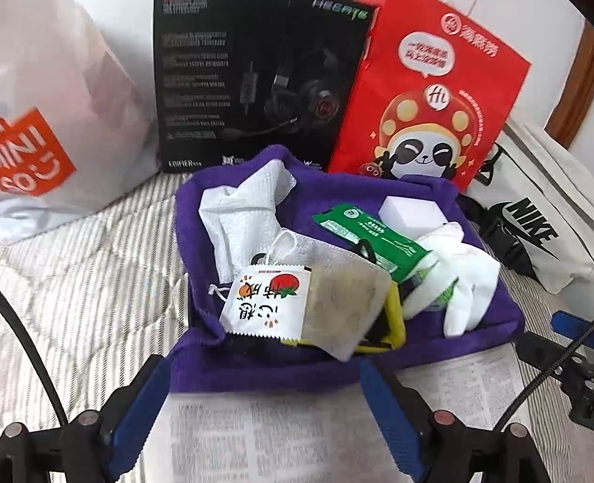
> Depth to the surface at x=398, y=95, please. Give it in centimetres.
Estimated at 28.7 cm.
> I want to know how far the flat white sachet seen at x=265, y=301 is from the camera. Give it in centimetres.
21.0 cm.
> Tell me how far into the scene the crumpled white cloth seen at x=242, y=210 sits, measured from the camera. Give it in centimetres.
It's roughly 23.6 cm from the lens.
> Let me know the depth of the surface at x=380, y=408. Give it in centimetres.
It's roughly 8.4 cm from the lens.
